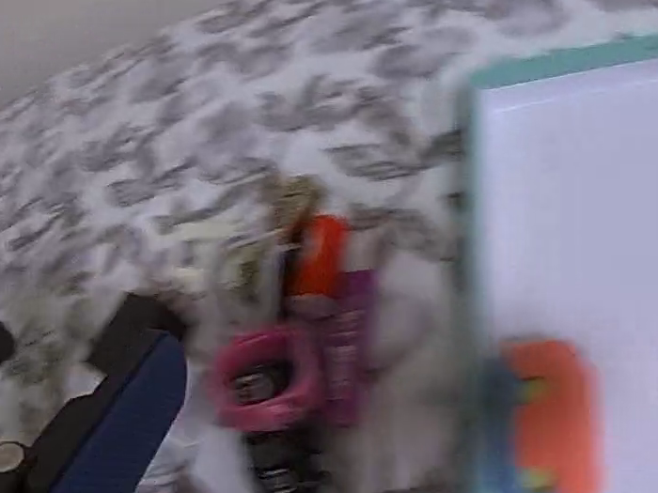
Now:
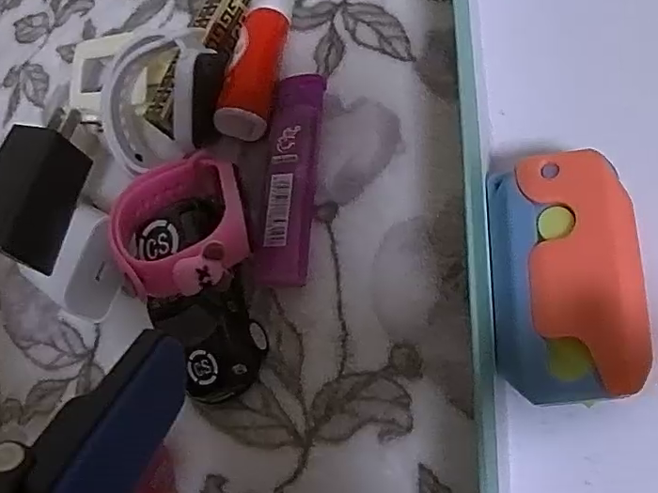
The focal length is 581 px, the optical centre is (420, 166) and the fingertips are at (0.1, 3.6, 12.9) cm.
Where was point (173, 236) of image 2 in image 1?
[262, 388]
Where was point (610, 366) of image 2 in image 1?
[569, 488]
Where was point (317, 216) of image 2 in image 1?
[368, 377]
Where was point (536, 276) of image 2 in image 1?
[520, 426]
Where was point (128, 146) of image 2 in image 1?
[224, 315]
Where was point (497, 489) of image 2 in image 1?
out of view
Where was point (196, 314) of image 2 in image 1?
[275, 441]
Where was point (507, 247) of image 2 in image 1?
[501, 406]
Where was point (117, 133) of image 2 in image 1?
[215, 306]
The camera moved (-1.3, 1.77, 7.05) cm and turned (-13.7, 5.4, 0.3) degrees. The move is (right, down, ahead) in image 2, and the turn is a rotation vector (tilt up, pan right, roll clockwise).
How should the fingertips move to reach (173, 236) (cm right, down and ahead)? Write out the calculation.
Match in image 1: (262, 388)
Lens distortion: significant, but it mostly cancels in the depth
Without the rotation = (262, 388) rotated by (13.7, -5.4, -0.3) degrees = (214, 244)
Shift in x = 214 - 173 = 41 px
Pixels from centre = 214 - 420 = -206 px
Depth = (focal length * move right - pixels from centre * move ahead) / shift = (581 * (-1.3) - (-206) * 7.05) / 41 = (-755.3 - (-1452.3)) / 41 = 697 / 41 = 17.0 cm
Right of the camera: about -7.8 cm
Down from the camera: about 2.2 cm
From the fingertips = (right, down, depth) - fingertips = (-7.8, 2.2, 17.0) - (0.1, 3.6, 12.9) = (-7.9, -1.4, 4.1) cm
Between the fingers? no
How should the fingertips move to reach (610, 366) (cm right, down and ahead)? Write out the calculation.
Match in image 1: (569, 488)
Lens distortion: too large to triangulate
Depth: about 13.2 cm
Right of the camera: about 4.7 cm
Down from the camera: about 5.0 cm
From the fingertips = (right, down, depth) - fingertips = (4.7, 5.0, 13.2) - (0.1, 3.6, 12.9) = (4.6, 1.4, 0.3) cm
Between the fingers? maybe
